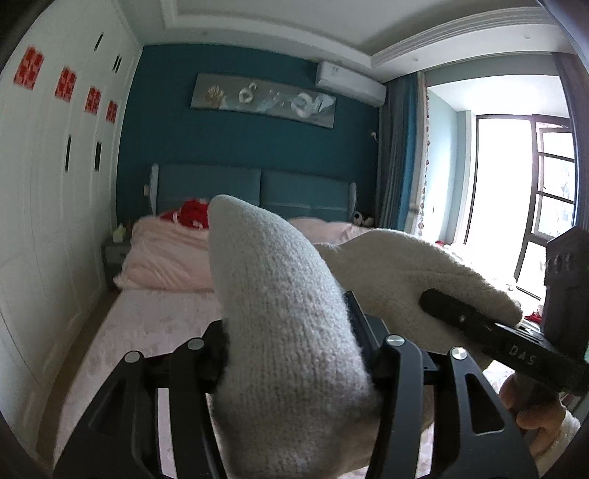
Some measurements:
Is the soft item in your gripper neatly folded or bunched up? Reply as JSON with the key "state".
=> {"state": "bunched up"}
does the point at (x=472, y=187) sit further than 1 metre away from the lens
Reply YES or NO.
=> YES
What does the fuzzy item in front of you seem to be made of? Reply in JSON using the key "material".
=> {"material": "fabric"}
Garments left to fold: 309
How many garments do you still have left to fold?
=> You have 309 garments left to fold.
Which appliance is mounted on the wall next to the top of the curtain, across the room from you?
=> A white air conditioner is mounted high on the wall next to the curtain.
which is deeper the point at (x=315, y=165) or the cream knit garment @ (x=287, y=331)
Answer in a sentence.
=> The point at (x=315, y=165), it's more distant.
